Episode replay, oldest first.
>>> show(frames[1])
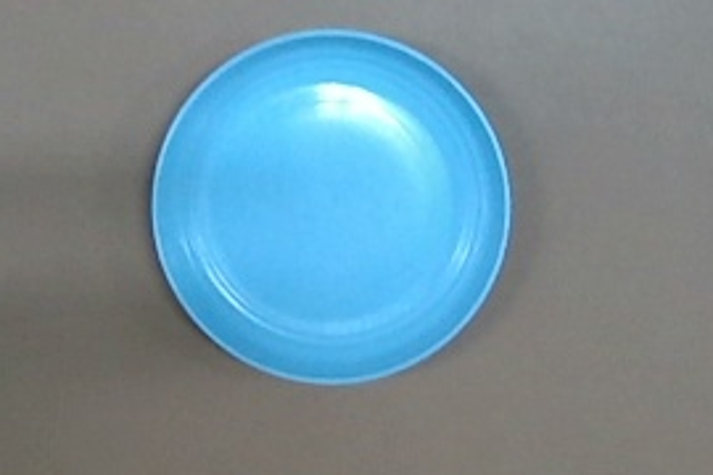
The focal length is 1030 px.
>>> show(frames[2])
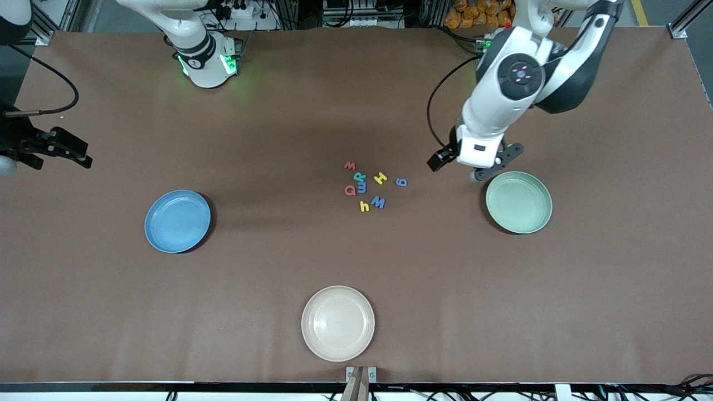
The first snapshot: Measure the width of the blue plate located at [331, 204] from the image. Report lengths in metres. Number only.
0.198

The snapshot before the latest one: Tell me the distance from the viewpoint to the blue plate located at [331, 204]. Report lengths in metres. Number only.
0.581

